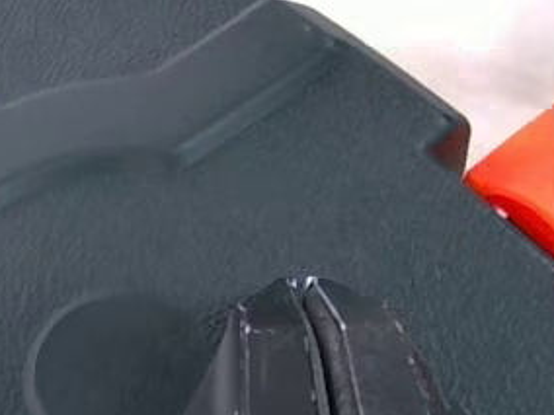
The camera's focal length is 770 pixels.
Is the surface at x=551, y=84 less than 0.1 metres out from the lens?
No

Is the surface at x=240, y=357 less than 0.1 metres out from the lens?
Yes

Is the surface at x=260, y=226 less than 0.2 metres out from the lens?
Yes

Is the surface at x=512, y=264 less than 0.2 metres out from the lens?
Yes

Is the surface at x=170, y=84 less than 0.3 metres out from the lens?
Yes

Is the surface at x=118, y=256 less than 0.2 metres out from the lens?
Yes

